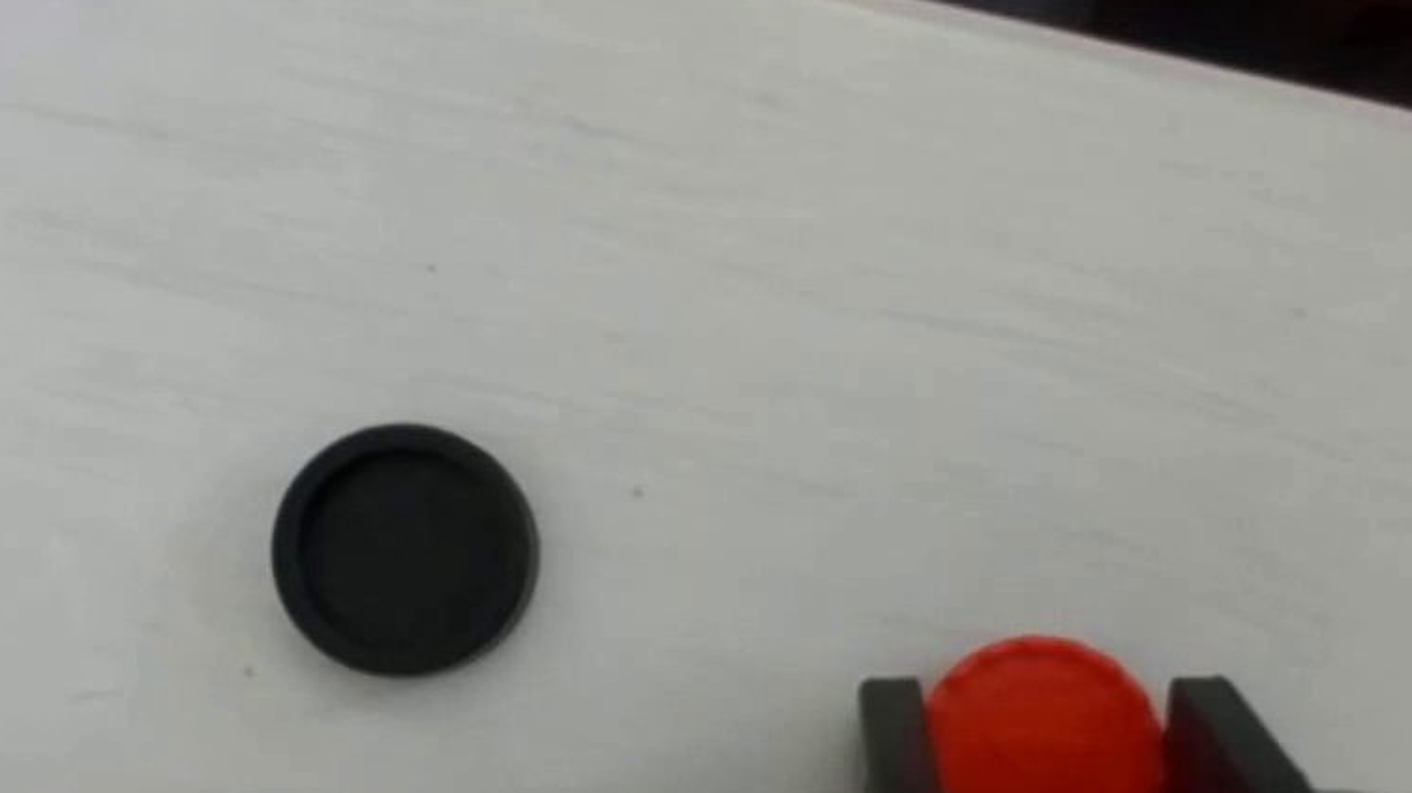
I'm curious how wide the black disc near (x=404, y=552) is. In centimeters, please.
Around 3.2 cm across.

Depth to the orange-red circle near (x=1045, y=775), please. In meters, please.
Somewhere near 0.167 m.

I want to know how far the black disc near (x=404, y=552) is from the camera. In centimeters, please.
Roughly 17.1 cm from the viewpoint.

